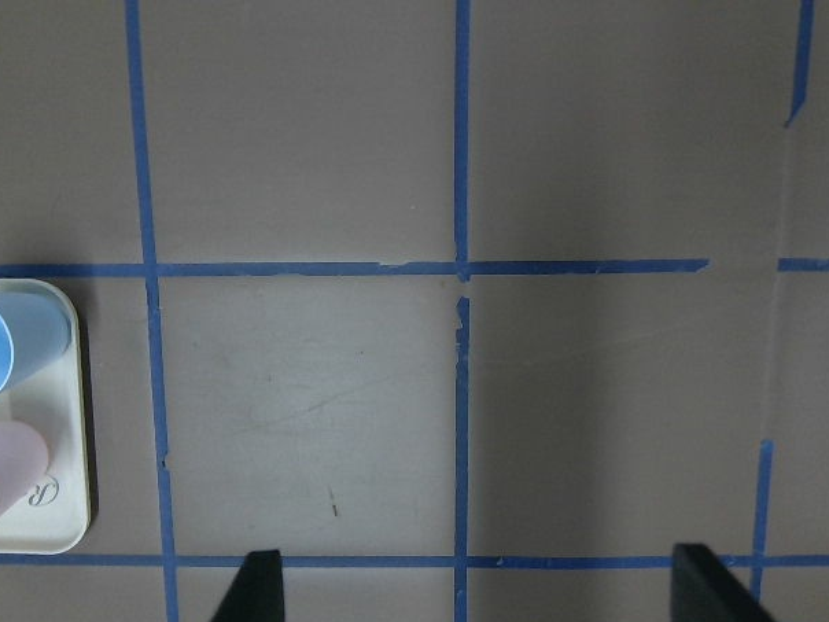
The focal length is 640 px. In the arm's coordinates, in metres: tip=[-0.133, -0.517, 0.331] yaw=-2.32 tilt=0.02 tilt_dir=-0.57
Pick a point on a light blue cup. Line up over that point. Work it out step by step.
Light blue cup: pixel (25, 326)
Spot straight below the gripper: (444, 365)
Offset right in the image ~ -0.287 m
Offset up in the image ~ 0.042 m
Image right, in the arm's axes = (cos(yaw), sin(yaw)) = (cos(-2.32), sin(-2.32)) = (-0.681, -0.732)
Image up, in the arm's axes = (-sin(yaw), cos(yaw)) = (0.732, -0.681)
Move = offset right * image right + offset up * image up = -0.287 * (-0.681, -0.732) + 0.042 * (0.732, -0.681) = (0.226, 0.181) m
Target = tip + move = (-0.133, -0.517) + (0.226, 0.181) = (0.093, -0.336) m
Distance to move = sqrt(0.226**2 + 0.181**2) = 0.290 m
Lined up before the move (within 0.02 m)? 0.290 >= 0.02, so no
